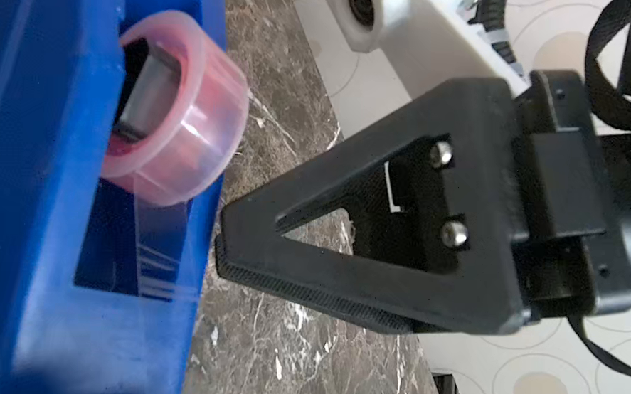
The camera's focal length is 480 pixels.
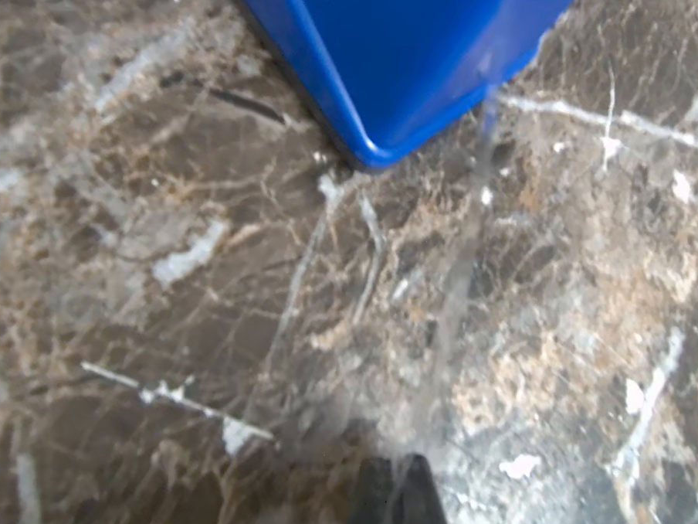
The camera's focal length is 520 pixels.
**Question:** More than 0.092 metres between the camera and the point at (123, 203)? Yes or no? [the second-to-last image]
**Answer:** Yes

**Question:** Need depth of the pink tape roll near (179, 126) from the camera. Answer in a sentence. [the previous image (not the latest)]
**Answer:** The pink tape roll near (179, 126) has a depth from the camera of 0.110 metres.

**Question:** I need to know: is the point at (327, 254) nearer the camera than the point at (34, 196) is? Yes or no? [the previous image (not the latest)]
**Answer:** No

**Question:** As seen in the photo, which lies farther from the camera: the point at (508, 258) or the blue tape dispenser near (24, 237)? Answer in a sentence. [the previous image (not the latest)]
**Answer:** Comparing the point at (508, 258) with the blue tape dispenser near (24, 237), the object at greater depth is the point at (508, 258).

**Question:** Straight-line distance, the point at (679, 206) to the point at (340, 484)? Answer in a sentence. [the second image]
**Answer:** distance from the point at (679, 206) to the point at (340, 484) is roughly 0.118 metres

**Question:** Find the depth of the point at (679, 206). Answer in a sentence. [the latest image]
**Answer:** Relative to the camera, the point at (679, 206) sits at a depth of 0.143 metres.

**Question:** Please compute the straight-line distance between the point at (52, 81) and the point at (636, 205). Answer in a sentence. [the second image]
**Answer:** The actual distance between the point at (52, 81) and the point at (636, 205) is close to 0.143 metres.

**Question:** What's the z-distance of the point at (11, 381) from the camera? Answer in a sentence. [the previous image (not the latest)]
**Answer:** Seen from the camera, the point at (11, 381) lies at a depth of 0.082 metres.

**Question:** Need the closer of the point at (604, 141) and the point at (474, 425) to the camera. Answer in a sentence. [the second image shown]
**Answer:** Of the point at (604, 141) and the point at (474, 425), the shallower in depth is the point at (474, 425).

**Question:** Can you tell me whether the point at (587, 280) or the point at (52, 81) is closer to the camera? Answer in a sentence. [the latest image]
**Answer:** When the point at (587, 280) and the point at (52, 81) are compared by distance to the camera, the closer is the point at (52, 81).

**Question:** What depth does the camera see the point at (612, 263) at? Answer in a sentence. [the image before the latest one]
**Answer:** From where the picture was taken, the point at (612, 263) is about 0.127 metres away.

